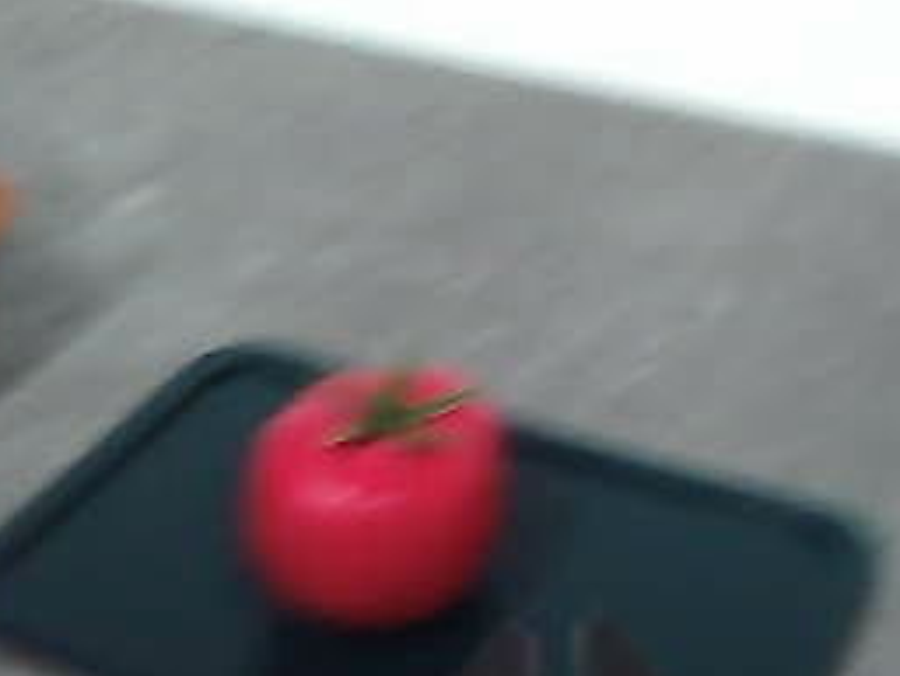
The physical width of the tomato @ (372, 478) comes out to 76 mm.
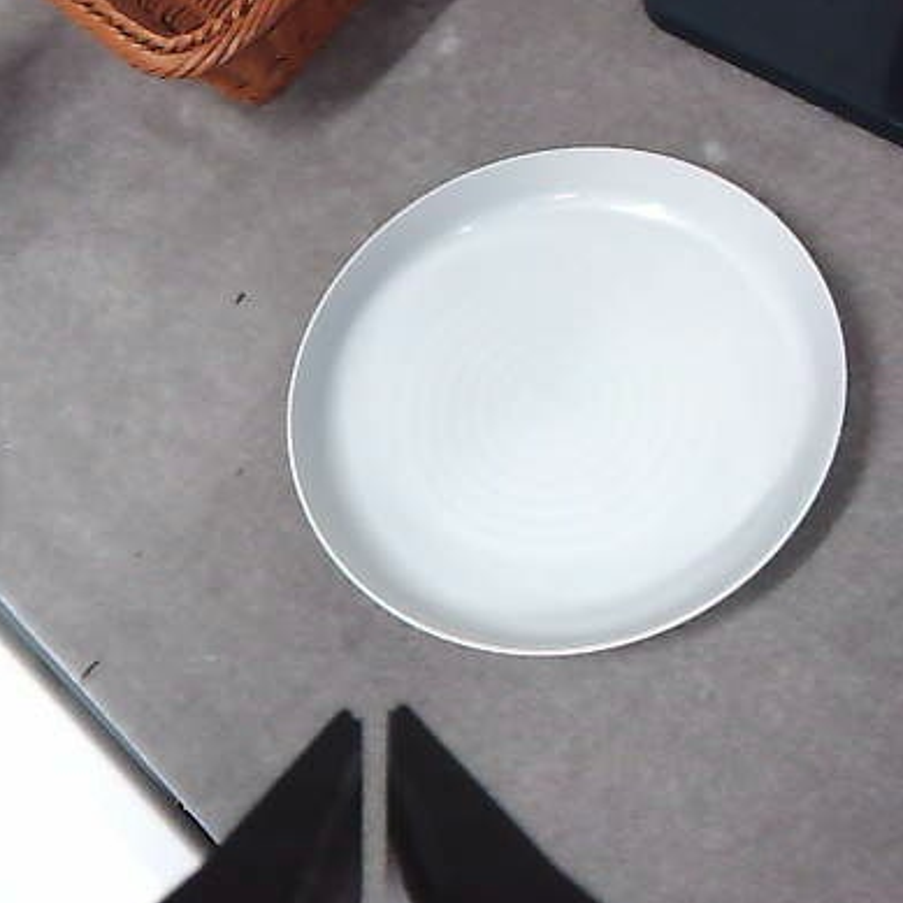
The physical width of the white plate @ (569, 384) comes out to 185 mm.
